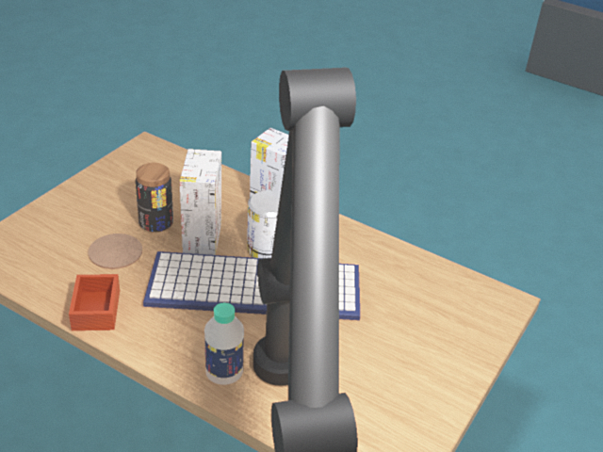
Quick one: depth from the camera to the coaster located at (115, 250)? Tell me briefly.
It's 1.4m away.

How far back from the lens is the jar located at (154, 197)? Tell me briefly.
Around 1.4m.

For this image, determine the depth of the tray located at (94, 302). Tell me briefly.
Roughly 1.3m.

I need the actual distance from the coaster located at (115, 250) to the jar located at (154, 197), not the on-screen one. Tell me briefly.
Estimated: 0.1m.

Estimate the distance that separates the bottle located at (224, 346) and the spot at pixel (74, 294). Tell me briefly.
I get 0.3m.

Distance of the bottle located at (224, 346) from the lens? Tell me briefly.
Looks like 1.2m.

